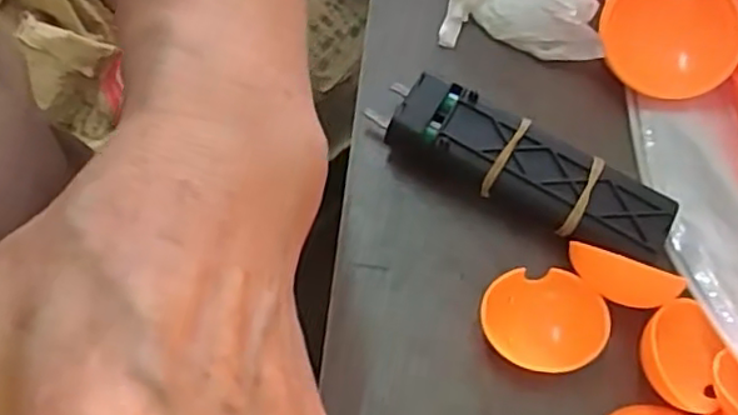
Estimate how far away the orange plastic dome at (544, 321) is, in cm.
26.1
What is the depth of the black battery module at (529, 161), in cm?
28.2
